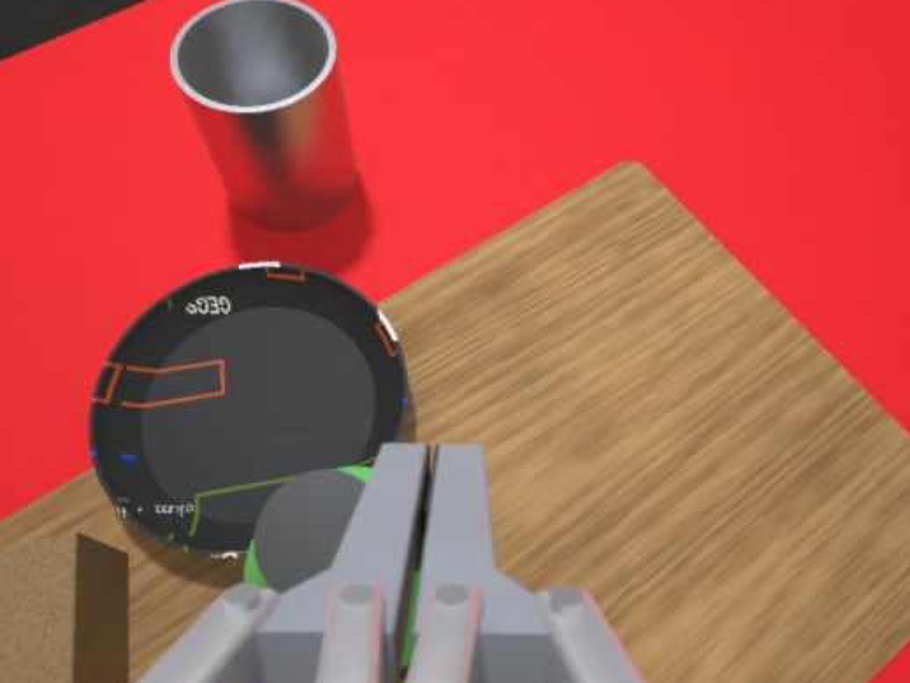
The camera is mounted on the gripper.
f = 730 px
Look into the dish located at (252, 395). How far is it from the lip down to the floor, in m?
0.016 m
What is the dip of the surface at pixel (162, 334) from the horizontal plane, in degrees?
45 deg
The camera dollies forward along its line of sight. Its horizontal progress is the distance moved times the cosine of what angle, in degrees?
65 deg
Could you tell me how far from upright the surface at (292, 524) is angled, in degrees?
90 deg
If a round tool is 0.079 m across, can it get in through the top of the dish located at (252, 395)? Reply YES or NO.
YES
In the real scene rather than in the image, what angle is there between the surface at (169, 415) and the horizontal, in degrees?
0 deg
